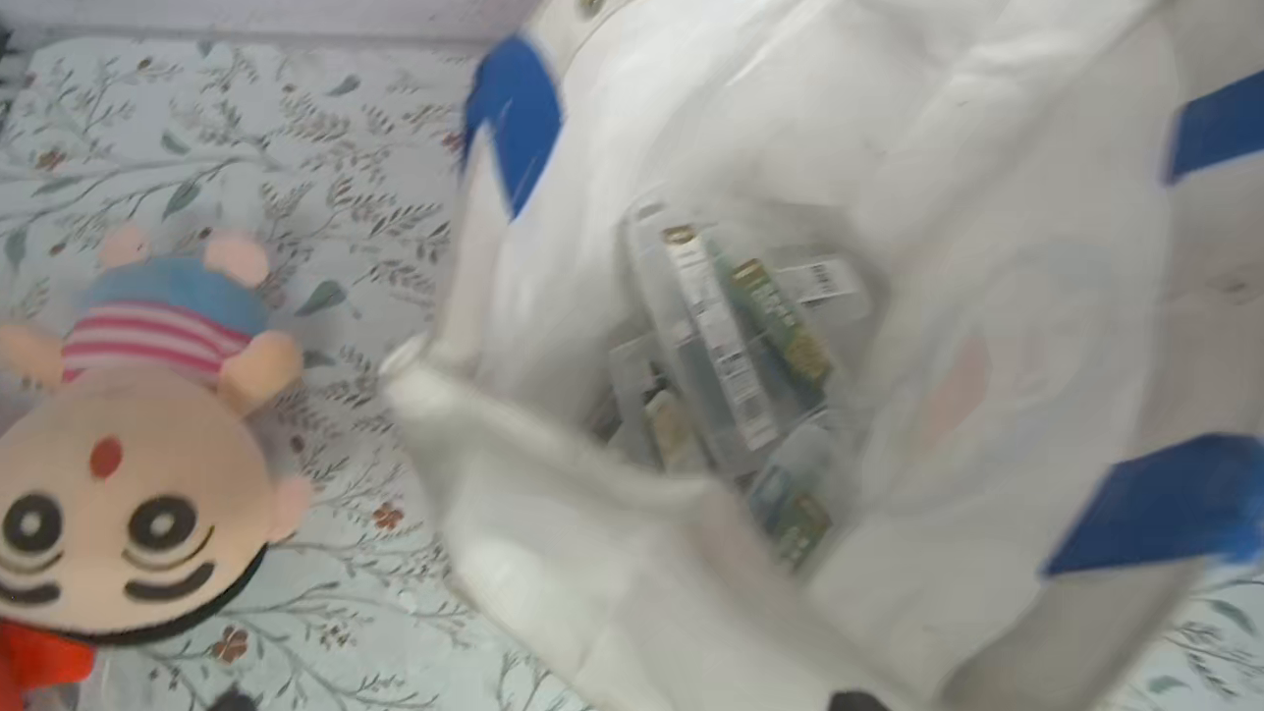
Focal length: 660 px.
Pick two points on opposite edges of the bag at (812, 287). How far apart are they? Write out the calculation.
True span ≈ 18.7 cm
Endpoints: (462, 178), (1258, 428)
Span in pixels = √((1258 - 462)² + (428 - 178)²) = 834 px
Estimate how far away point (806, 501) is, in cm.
31.4
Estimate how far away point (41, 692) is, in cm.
29.3
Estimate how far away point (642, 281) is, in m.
0.367
